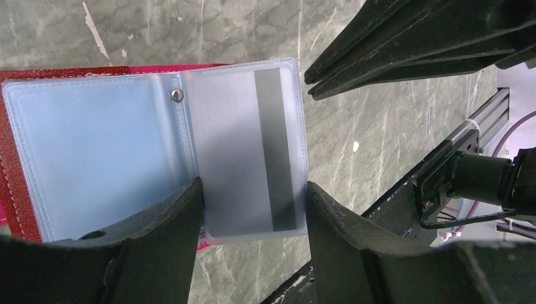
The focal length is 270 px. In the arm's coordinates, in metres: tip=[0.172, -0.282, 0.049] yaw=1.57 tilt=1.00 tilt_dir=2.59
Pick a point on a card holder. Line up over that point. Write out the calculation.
Card holder: pixel (116, 142)
Spot straight below the gripper: (256, 185)
Error right in the image: about -0.063 m
Error up in the image: about 0.024 m
Image right, in the arm's axes = (cos(yaw), sin(yaw)) = (cos(1.57), sin(1.57)) = (0.001, 1.000)
Image up, in the arm's axes = (-sin(yaw), cos(yaw)) = (-1.000, 0.001)
Move = error right * image right + error up * image up = -0.063 * (0.001, 1.000) + 0.024 * (-1.000, 0.001) = (-0.024, -0.063) m
Target = tip + move = (0.172, -0.282) + (-0.024, -0.063) = (0.148, -0.345) m
Distance to move = sqrt((-0.024)^2 + (-0.063)^2) = 0.067 m
Lined up to begin with (within 0.02 m)? 0.067 >= 0.02, so no
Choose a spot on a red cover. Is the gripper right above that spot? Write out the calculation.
Red cover: pixel (16, 202)
Spot straight below the gripper: (256, 185)
Error right in the image: about -0.100 m
Error up in the image: about 0.000 m
Image right, in the arm's axes = (cos(yaw), sin(yaw)) = (cos(1.57), sin(1.57)) = (0.001, 1.000)
Image up, in the arm's axes = (-sin(yaw), cos(yaw)) = (-1.000, 0.001)
Move = error right * image right + error up * image up = -0.100 * (0.001, 1.000) + 0.000 * (-1.000, 0.001) = (0.000, -0.100) m
Target = tip + move = (0.172, -0.282) + (0.000, -0.100) = (0.172, -0.382) m
Distance to move = sqrt(0.000^2 + (-0.100)^2) = 0.100 m
Lined up (within 0.02 m)? 0.100 >= 0.02, so no
